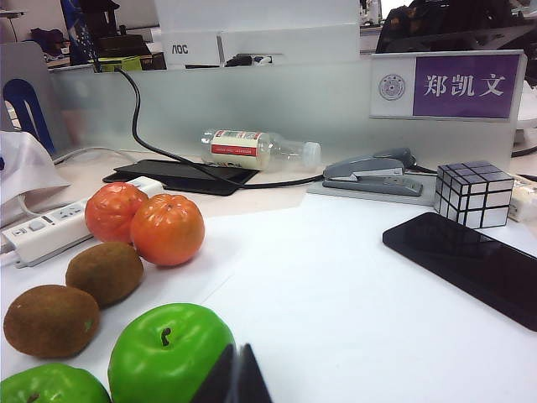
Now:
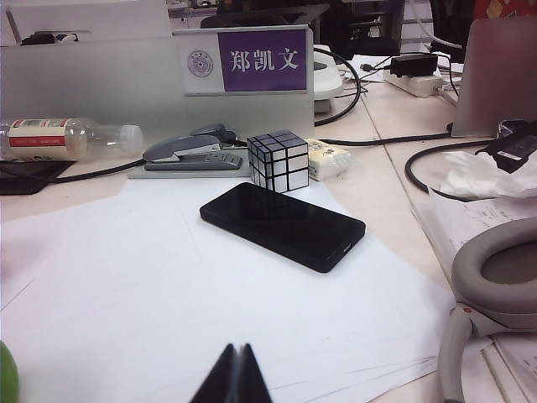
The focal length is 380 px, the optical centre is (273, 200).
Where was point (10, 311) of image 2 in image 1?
[216, 299]
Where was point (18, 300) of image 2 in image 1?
[221, 290]
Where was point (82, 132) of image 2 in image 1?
[270, 145]
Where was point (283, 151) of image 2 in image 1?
[483, 185]
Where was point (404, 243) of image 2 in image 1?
out of view
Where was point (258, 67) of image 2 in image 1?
[454, 92]
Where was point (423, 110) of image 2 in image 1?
out of view
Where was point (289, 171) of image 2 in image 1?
[485, 207]
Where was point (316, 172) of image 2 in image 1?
[517, 211]
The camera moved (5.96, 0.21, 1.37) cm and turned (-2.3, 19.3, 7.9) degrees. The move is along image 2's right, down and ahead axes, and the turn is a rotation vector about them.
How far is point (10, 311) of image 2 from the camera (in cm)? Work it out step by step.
In image 1: (216, 299)
Lens distortion: small
Corrected for the turn = (216, 299) rotated by (2.3, -19.3, -7.9) degrees = (90, 310)
Disparity in x = 90 - 10 = 80 px
Pixels from centre = 90 - 273 = -183 px
Depth = (focal length * move right - pixels from centre * move ahead) / disparity = (380 * 5.96 - (-183) * 1.37) / 80 = (2264.8 - (-250.71)) / 80 = 2515.51 / 80 = 31.4 cm
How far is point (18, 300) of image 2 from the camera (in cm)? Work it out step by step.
In image 1: (221, 290)
Lens distortion: small
Corrected for the turn = (221, 290) rotated by (2.3, -19.3, -7.9) degrees = (94, 299)
Disparity in x = 94 - 18 = 76 px
Pixels from centre = 94 - 273 = -179 px
Depth = (focal length * move right - pixels from centre * move ahead) / disparity = (380 * 5.96 - (-179) * 1.37) / 76 = (2264.8 - (-245.23)) / 76 = 2510.03 / 76 = 33.0 cm
